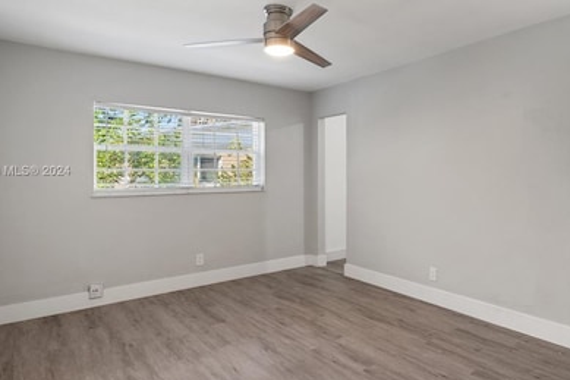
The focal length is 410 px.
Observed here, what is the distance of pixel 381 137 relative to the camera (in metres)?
4.59

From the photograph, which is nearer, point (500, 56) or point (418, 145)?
point (500, 56)

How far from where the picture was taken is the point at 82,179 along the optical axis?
4423mm

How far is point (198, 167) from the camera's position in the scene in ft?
16.8

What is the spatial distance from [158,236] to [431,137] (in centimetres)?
315

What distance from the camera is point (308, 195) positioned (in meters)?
5.88

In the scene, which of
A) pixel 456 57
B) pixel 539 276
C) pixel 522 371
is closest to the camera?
pixel 522 371

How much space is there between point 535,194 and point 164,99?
3918mm

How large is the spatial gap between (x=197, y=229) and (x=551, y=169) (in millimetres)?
3790

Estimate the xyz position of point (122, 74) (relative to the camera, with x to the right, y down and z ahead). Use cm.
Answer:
(-166, -123, 457)

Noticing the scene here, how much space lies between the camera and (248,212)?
5.38m

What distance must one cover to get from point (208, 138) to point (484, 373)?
3.89 metres

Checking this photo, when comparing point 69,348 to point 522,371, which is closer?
point 522,371

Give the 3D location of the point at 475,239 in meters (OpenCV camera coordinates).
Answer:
(1.75, 0.46, 3.50)

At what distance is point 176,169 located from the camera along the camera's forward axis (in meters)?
4.98

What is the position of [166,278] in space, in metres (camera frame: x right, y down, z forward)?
(-1.26, 0.96, 4.84)

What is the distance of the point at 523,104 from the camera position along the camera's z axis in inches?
120

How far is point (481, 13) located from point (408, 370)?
8.59 feet

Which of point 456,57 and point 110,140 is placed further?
point 110,140

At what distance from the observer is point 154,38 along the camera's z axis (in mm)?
3754

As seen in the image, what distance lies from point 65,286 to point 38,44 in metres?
2.29

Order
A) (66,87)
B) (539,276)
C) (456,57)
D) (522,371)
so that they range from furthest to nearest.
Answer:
(66,87) > (456,57) > (539,276) > (522,371)

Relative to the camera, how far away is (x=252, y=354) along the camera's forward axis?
10.3 ft
